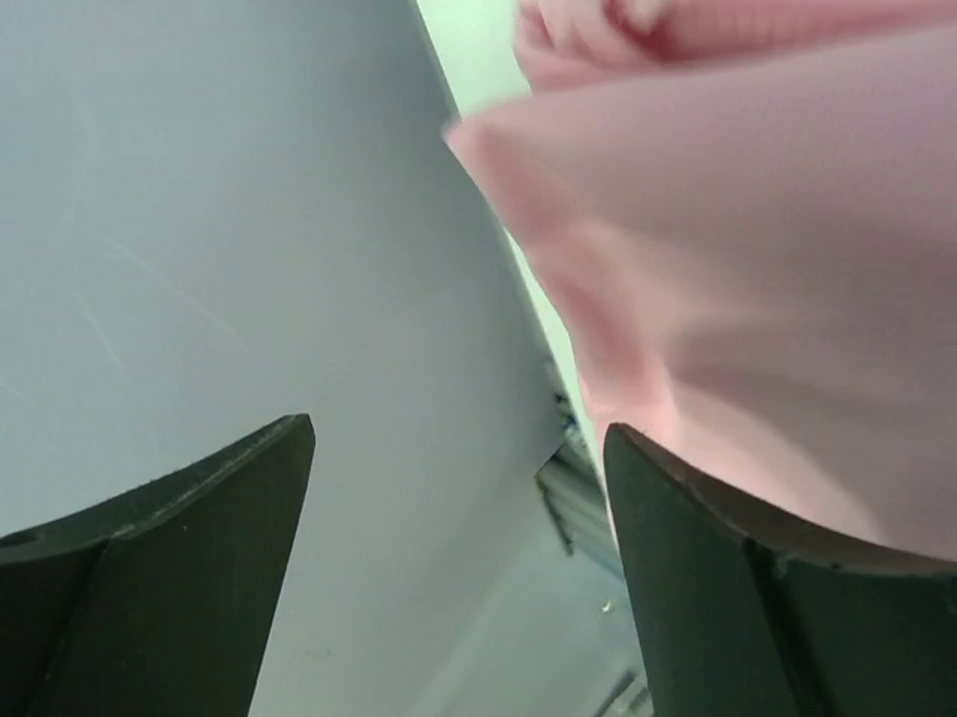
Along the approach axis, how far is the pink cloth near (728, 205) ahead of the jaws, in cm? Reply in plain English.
That'd be 2.2 cm.
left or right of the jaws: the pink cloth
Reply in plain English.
Right!
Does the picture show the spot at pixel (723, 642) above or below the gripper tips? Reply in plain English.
In the picture, the spot at pixel (723, 642) is below the gripper tips.
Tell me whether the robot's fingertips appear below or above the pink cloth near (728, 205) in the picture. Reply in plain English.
The robot's fingertips appear below the pink cloth near (728, 205) in the picture.
